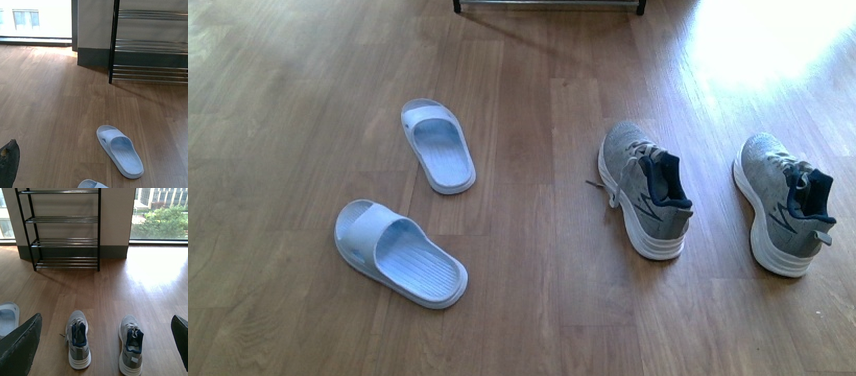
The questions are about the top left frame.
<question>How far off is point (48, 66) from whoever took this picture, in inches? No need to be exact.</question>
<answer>55 in, roughly.</answer>
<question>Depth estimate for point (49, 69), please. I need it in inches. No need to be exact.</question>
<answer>Roughly 53 in from the viewpoint.</answer>
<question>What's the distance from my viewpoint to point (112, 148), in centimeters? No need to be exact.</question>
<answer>75 cm.</answer>
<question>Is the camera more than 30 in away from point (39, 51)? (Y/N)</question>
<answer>Y</answer>
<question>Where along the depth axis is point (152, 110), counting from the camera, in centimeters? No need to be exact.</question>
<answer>Somewhere near 98 cm.</answer>
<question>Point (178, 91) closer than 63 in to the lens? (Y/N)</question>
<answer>Y</answer>
